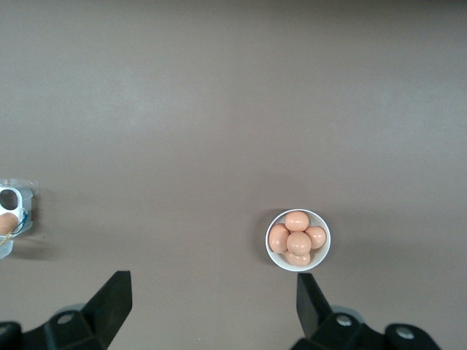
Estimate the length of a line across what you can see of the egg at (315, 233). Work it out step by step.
Real size: about 3.9 cm
Edge pixels: (313, 226), (320, 246)
Apparent size = sqrt((320 - 313)^2 + (246 - 226)^2) = 21 px
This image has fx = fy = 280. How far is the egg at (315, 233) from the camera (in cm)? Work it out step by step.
Depth = focal length * real size / apparent size = 280 * 3.9 / 21 = 52.0 cm
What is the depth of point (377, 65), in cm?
51.7
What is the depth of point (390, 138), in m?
0.532
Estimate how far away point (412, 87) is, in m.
0.520
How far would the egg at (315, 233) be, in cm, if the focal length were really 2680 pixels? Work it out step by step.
Depth = focal length * real size / apparent size = 2680 * 3.9 / 21 = 497.7 cm
